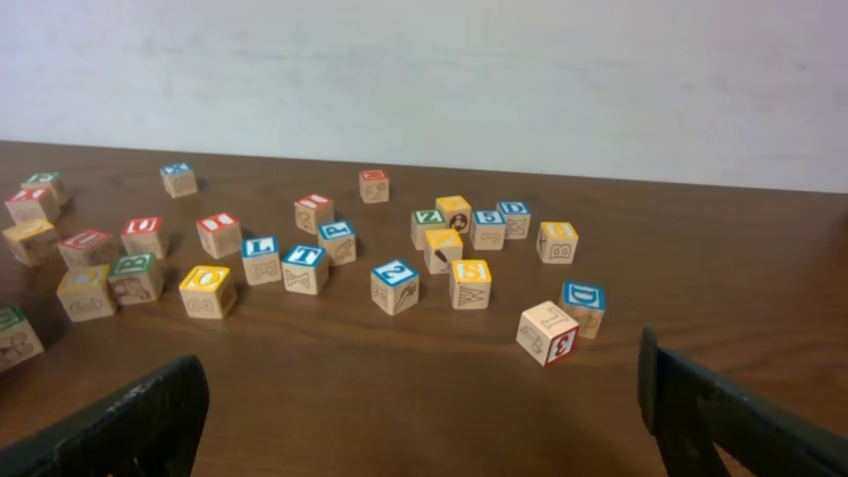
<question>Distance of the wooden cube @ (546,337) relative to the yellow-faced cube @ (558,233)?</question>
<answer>13.7 centimetres</answer>
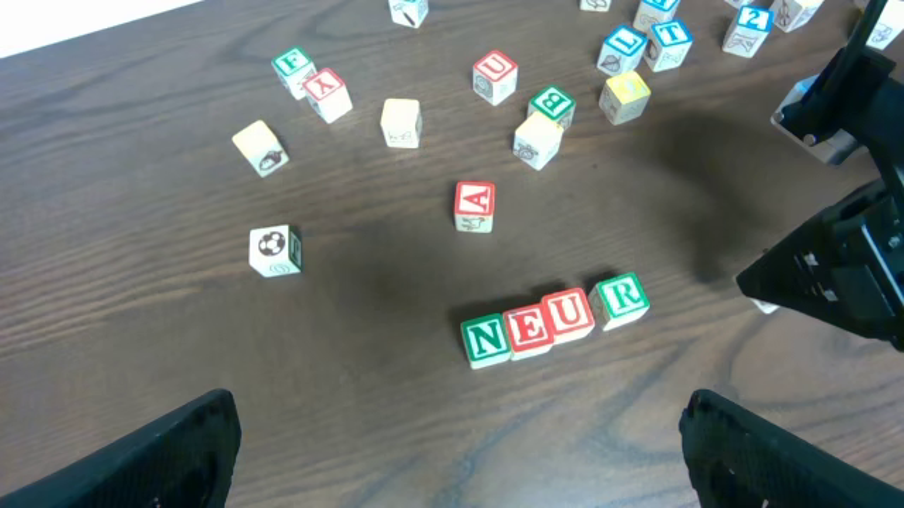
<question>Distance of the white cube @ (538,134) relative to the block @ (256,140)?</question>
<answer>23.9 centimetres</answer>
